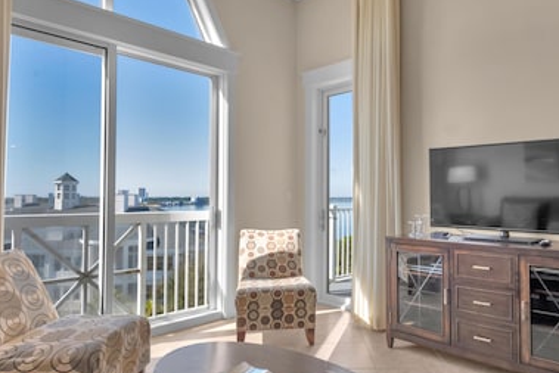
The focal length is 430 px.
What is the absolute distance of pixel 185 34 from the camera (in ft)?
12.1

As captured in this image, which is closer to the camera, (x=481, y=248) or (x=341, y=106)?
(x=481, y=248)

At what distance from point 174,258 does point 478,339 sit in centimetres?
249

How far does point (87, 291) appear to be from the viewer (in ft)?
10.7

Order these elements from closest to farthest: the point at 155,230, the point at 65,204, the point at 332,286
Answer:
1. the point at 65,204
2. the point at 155,230
3. the point at 332,286

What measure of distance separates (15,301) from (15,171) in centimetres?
103

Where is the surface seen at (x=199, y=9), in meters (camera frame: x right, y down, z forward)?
(-0.68, -1.55, 3.89)

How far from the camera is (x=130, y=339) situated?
228 centimetres

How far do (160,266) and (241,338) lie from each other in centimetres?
106

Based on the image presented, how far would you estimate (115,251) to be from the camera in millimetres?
3407

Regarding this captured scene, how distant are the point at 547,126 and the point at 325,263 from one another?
7.88ft

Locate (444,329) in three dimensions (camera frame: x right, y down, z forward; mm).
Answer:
(1084, 934, 2728)

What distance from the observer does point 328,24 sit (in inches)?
166

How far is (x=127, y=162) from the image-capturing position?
3456 millimetres

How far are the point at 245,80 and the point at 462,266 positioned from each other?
2.56 metres

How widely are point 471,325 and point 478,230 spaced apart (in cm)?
72

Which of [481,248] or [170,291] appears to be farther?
[170,291]

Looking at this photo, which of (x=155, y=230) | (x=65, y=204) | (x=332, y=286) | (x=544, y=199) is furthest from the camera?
(x=332, y=286)

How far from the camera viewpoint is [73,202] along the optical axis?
10.4 feet

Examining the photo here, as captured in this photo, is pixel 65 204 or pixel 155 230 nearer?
pixel 65 204

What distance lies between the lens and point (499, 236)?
2.76 m

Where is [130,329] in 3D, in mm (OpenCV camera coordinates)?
(-757, 738, 2299)

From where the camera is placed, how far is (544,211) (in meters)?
2.48
